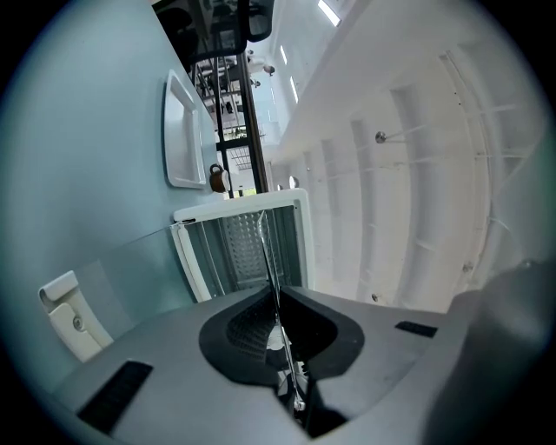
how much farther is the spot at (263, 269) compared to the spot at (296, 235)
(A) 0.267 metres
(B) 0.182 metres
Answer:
A
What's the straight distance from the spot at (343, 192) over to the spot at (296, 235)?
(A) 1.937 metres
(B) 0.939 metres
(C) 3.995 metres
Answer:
C
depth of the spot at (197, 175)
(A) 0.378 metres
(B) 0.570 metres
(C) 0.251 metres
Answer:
A
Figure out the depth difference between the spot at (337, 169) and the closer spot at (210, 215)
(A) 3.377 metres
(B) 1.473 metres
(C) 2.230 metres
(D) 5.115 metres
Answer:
A
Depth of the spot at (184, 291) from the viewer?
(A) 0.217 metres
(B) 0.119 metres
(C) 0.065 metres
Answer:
A
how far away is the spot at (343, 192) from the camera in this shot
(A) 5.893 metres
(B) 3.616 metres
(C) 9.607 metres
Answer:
B
